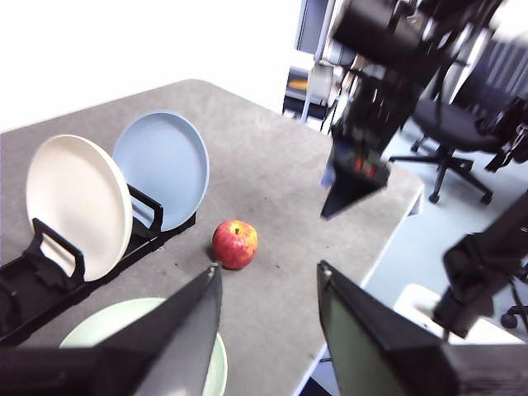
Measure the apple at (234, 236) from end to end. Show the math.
Physical span: about 7.6 cm
Edge pixels: (234, 219), (234, 268)
Apparent span = 268 - 219 = 49 px
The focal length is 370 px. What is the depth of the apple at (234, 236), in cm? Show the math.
Distance from the camera = focal length * physical span / apparent span = 370 * 7.6 / 49 = 57.4 cm
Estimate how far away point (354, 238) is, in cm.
70.7
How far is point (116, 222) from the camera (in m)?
0.500
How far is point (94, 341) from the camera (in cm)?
46.8
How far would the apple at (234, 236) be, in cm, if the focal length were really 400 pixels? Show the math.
Distance from the camera = focal length * physical span / apparent span = 400 * 7.6 / 49 = 62.0 cm
